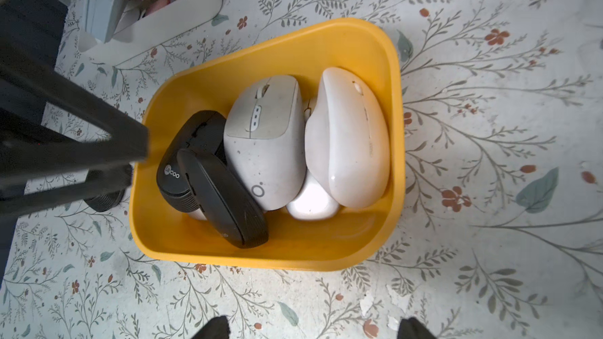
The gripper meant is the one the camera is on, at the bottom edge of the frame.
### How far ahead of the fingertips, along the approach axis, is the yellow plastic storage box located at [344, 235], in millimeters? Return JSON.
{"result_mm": 104}

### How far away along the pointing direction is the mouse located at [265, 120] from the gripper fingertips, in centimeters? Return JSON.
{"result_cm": 12.1}

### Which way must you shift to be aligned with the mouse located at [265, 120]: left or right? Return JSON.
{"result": "left"}

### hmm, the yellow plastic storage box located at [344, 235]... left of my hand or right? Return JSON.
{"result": "right"}

